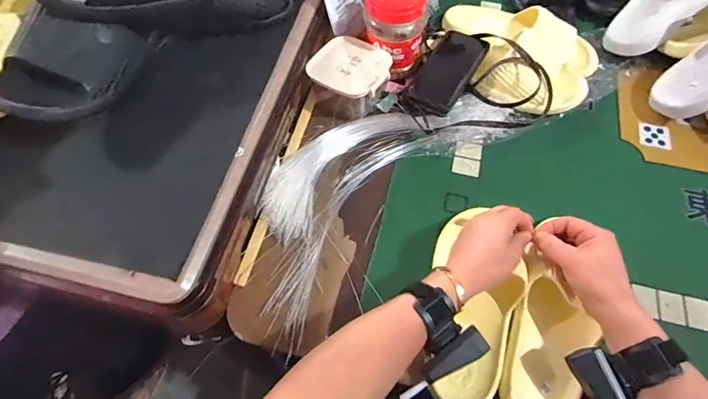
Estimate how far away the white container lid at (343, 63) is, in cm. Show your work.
Edge pixels: (316, 52), (386, 81)
True size ≈ 11.5 cm
Size in the image = √((386 − 316)² + (81 − 52)²) = 76 px
Focal length ≈ 430 px
Distance from the camera = focal length × true size ÷ size in the image = 430 × 11.5 ÷ 76 = 65.1 cm
